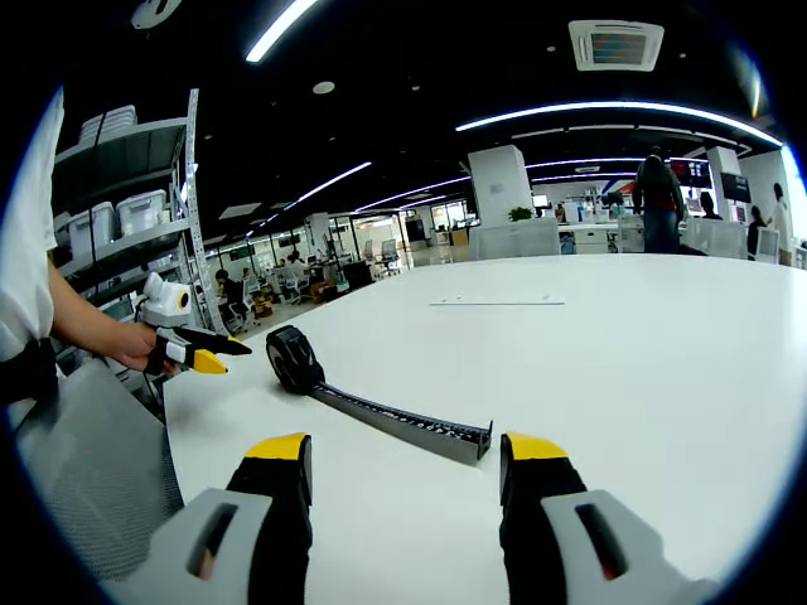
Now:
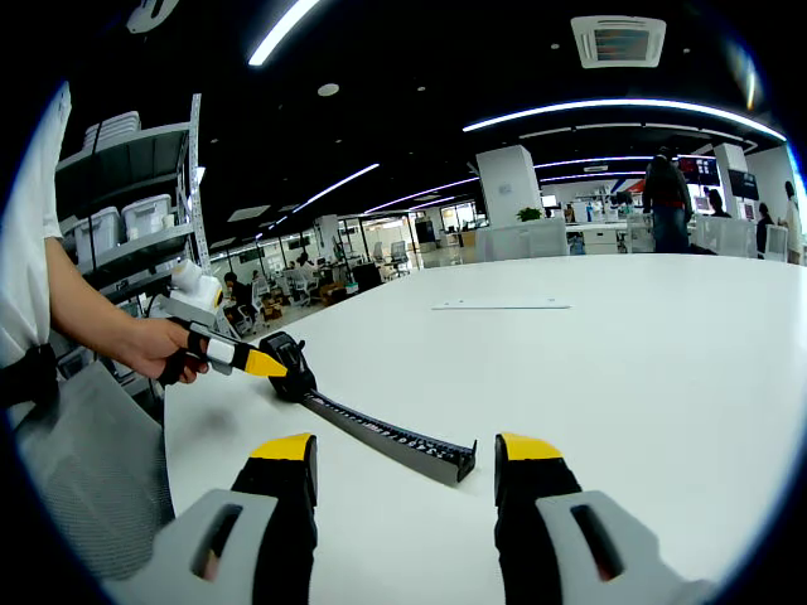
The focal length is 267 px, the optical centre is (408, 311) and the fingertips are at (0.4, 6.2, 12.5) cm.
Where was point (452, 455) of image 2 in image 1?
[470, 435]
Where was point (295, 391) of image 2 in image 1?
[304, 384]
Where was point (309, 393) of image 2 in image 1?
[318, 386]
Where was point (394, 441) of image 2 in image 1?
[410, 426]
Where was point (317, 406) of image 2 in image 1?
[327, 397]
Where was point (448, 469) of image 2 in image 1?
[467, 448]
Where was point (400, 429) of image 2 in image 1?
[416, 415]
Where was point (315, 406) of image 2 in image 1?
[326, 397]
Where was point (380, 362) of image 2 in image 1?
[385, 355]
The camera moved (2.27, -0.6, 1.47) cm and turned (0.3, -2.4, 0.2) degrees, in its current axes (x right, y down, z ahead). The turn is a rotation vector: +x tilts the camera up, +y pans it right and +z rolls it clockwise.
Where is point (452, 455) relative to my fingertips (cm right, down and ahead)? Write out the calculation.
Same point in image 1: (470, 435)
Lens distortion: large, but it mostly cancels out here
Corrected for the turn = (470, 435) rotated by (-0.3, 2.4, -0.2) degrees = (483, 438)
Disparity in x = 483 - 452 = 31 px
Pixels from centre = 483 - 408 = 75 px
Depth = (focal length · move right - pixels from centre · move ahead) / disparity = (267 · 2.27 - 75 · 1.47) / 31 = (606.09 - 110.25) / 31 = 495.84 / 31 = 16.0 cm
Right of the camera ≈ 3.0 cm
Down from the camera ≈ 9.7 cm
Offset = (right, down, depth) - fingertips = (3.0, 9.7, 16.0) - (0.4, 6.2, 12.5) = (2.6, 3.5, 3.5) cm
Is that point where the fingertips would close? no
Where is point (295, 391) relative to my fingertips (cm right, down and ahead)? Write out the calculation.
Same point in image 1: (304, 384)
Lens distortion: too large to triangulate
Depth by eye ≈ 30.4 cm
Right of the camera ≈ -14.1 cm
Down from the camera ≈ 10.0 cm
Offset = (right, down, depth) - fingertips = (-14.1, 10.0, 30.4) - (0.4, 6.2, 12.5) = (-14.5, 3.8, 17.9) cm
Is that point where the fingertips would close? no
